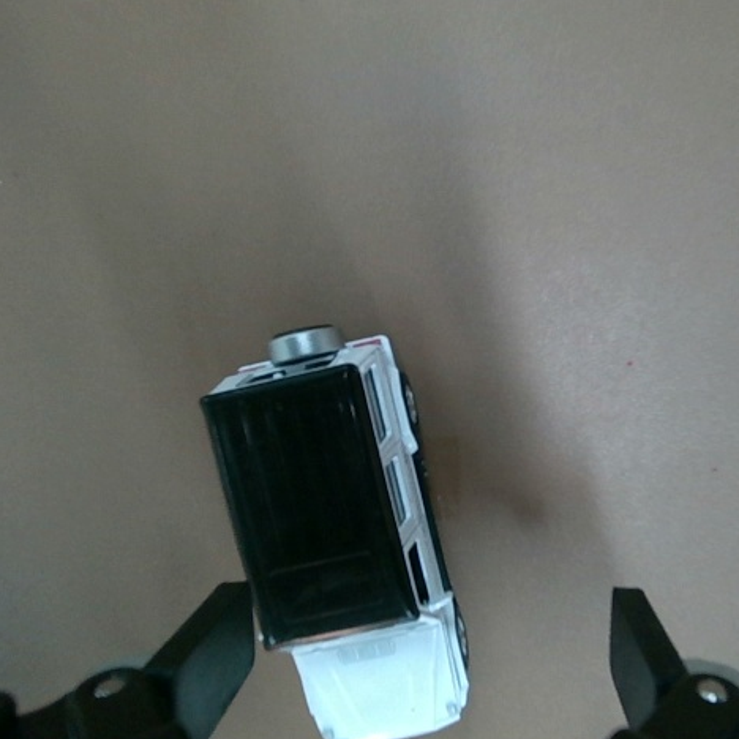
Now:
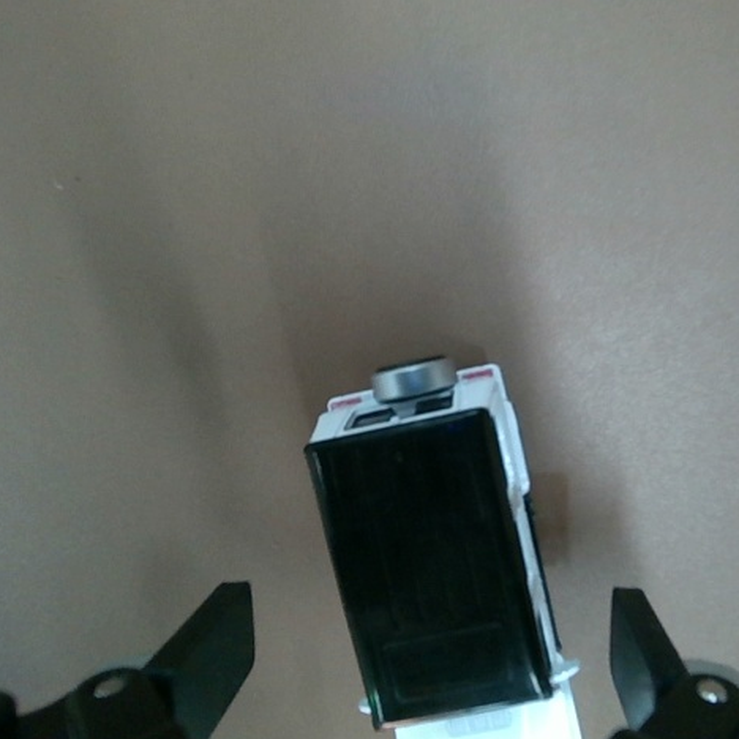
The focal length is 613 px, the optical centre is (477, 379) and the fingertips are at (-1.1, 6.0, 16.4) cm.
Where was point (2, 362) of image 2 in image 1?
out of view
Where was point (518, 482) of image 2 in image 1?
[399, 436]
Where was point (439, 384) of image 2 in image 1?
[325, 349]
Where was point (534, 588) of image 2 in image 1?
[412, 527]
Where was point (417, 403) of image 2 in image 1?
[305, 365]
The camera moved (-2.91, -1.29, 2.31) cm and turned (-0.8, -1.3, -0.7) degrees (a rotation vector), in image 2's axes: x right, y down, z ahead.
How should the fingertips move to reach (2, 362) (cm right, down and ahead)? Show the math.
Same point in image 1: out of view, so can't triangulate
Depth by eye ≈ 18.6 cm
Right of the camera ≈ -14.6 cm
Down from the camera ≈ -0.5 cm
From the fingertips = (right, down, depth) - fingertips = (-14.6, -0.5, 18.6) - (-1.1, 6.0, 16.4) = (-13.5, -6.5, 2.2) cm
Would closing now pinch that exact spot? no
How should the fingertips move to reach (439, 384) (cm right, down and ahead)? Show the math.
Same point in image 1: (325, 349)
Lens distortion: small
With the camera's turn undone = (325, 349) rotated by (0.8, 1.3, 0.7) degrees = (340, 339)
Disparity in x = 340 - 439 = -99 px
Pixels from centre = 340 - 477 = -137 px
Depth = (focal length · move right - pixels from centre · move ahead) / disparity = (613 · (-2.91) - (-137) · 2.31) / (-99) = (-1783.83 - (-316.47)) / (-99) = -1467.36 / (-99) = 14.8 cm
Right of the camera = (x - centre x) · depth / focal length = (439 - 477) · 14.8 / 613 = -0.9 cm
Down from the camera = (y - centre y) · depth / focal length = (384 - 379) · 14.8 / 613 = 0.1 cm
From the fingertips = (right, down, depth) - fingertips = (-0.9, 0.1, 14.8) - (-1.1, 6.0, 16.4) = (0.2, -5.9, -1.6) cm
Would closing now pinch that exact spot? no
